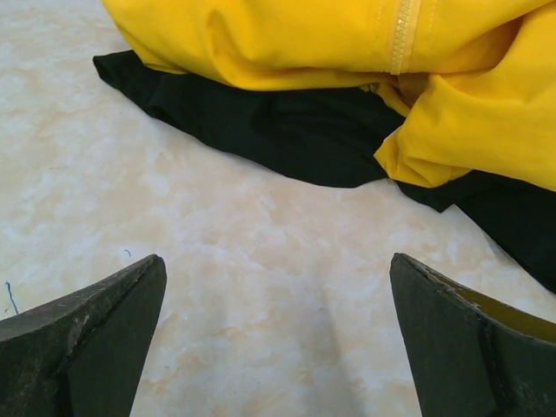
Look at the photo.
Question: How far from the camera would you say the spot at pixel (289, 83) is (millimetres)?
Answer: 283 millimetres.

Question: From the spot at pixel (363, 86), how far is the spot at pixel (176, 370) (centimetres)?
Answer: 23.9 centimetres.

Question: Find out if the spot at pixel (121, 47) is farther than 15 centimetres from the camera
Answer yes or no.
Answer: Yes.

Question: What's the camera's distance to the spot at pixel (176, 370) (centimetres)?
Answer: 19.7 centimetres.

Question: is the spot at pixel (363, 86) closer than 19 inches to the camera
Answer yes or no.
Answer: Yes.

